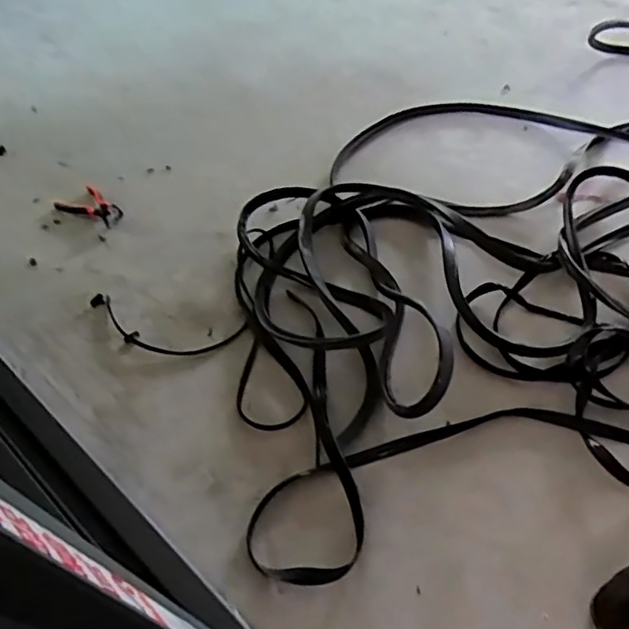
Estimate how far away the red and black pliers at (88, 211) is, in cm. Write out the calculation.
Edges: (54, 201), (115, 222)
Real size across the line of sight ≈ 14.5 cm
Size in pixels = √((115 - 54)² + (222 - 201)²) = 65 px
Focal length ≈ 610 px
Distance = focal length · real size / size in pixels = 610 · 14.5 / 65 = 136.1 cm
